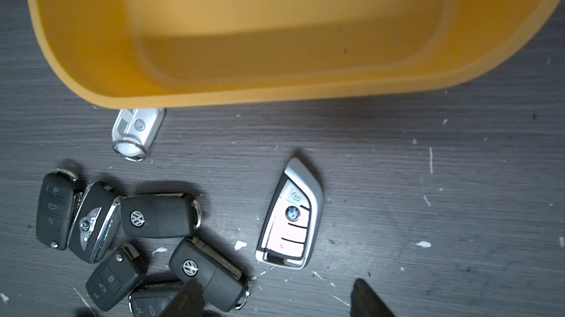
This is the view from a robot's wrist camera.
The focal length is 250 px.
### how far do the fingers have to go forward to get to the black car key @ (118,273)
Still 3.1 inches.

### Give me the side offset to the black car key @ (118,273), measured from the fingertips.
5.5 inches left or so.

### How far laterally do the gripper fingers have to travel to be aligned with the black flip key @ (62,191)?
7.6 inches left or so.

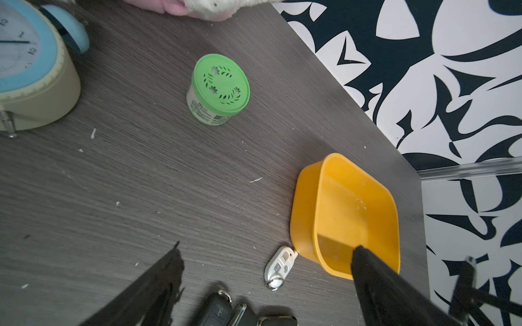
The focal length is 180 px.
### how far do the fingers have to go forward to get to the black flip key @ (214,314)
Still 1.5 inches.

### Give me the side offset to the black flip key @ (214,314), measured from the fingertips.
2.1 inches left or so.

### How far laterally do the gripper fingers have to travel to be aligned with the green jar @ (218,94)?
2.1 inches left or so.

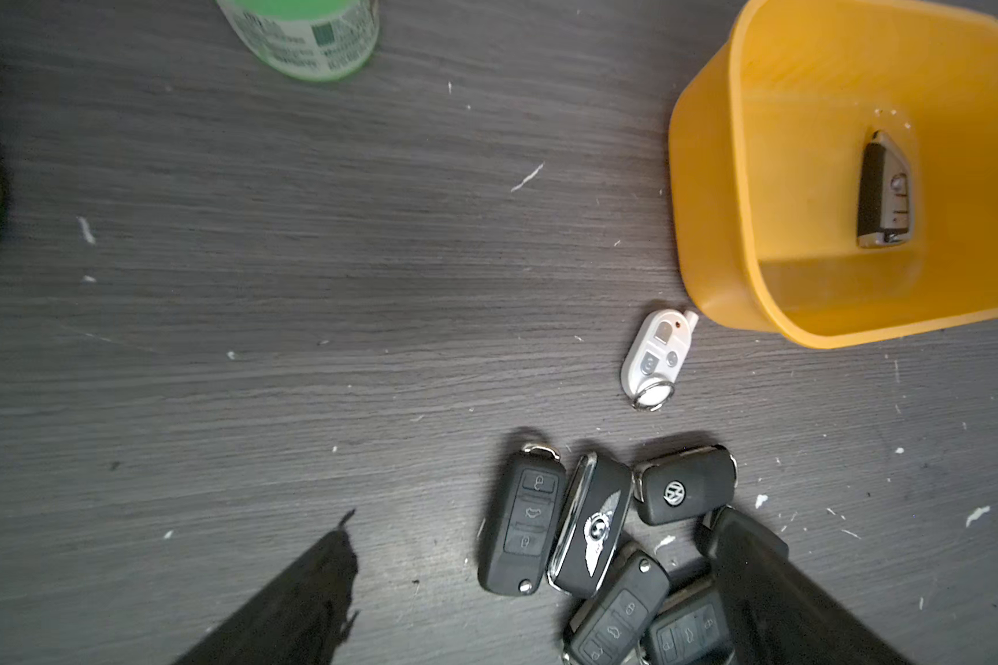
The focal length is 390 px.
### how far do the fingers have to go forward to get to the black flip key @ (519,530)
Still 2.6 inches.

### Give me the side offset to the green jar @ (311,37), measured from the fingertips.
3.4 inches left or so.

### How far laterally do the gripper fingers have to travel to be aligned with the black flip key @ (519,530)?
0.2 inches left or so.

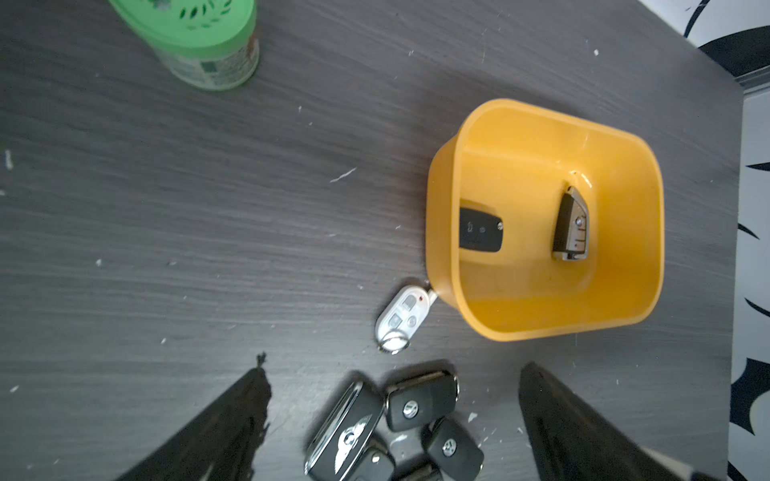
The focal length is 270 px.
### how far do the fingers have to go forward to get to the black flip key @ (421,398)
Still 3.0 inches.

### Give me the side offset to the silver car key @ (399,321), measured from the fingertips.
0.3 inches right or so.

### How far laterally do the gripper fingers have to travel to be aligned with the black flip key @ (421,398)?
1.0 inches right or so.

